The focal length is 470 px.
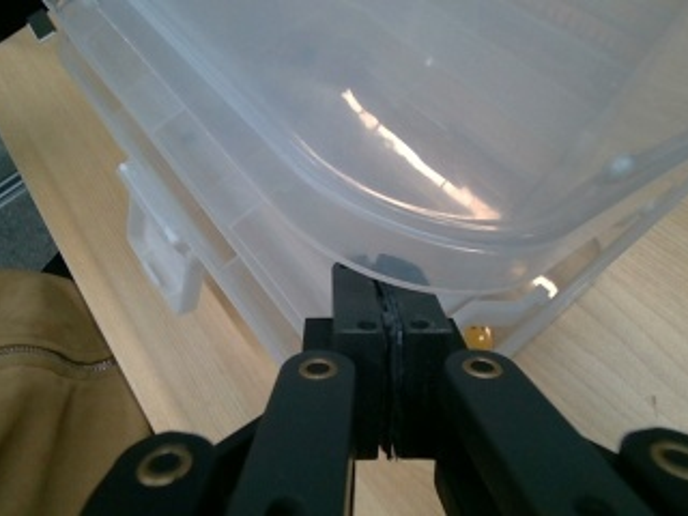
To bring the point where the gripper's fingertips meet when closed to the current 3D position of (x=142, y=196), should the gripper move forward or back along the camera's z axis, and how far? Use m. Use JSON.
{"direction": "forward", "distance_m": 0.110}

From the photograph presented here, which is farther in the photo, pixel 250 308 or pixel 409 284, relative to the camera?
pixel 250 308

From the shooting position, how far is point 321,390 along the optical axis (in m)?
0.066

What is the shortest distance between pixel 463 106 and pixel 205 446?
217 millimetres

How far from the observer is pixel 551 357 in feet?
0.827

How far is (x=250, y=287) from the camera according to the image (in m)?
0.198

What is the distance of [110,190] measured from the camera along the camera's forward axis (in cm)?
36.4

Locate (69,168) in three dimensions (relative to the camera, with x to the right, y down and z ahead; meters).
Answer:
(-0.228, -0.074, 0.382)

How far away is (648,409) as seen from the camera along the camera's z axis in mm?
234

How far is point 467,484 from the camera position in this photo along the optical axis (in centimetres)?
6.7

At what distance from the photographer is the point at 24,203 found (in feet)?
3.954

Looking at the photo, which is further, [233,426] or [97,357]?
[97,357]

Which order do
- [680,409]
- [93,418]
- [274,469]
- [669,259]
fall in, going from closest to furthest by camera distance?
1. [274,469]
2. [680,409]
3. [669,259]
4. [93,418]

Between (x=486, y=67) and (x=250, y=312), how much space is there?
0.170 m

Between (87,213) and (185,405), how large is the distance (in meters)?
0.180

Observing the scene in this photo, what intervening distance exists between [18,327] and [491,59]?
31.7cm

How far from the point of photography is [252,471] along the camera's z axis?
51mm

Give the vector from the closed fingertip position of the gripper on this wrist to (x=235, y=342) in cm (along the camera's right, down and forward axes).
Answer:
(-7.4, 4.6, 17.6)

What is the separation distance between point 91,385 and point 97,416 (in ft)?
0.078

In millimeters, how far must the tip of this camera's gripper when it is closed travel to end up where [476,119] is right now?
154

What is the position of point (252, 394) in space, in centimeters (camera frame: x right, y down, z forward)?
(-5.4, 8.0, 27.3)

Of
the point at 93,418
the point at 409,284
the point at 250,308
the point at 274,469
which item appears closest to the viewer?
the point at 274,469

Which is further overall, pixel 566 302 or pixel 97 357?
pixel 97 357

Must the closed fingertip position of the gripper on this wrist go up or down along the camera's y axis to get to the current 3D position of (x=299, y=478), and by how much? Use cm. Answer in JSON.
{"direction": "down", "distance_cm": 1.7}

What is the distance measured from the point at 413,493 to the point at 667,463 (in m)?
0.206

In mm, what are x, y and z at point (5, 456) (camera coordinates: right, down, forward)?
(-175, 103, 236)

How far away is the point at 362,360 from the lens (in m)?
0.080
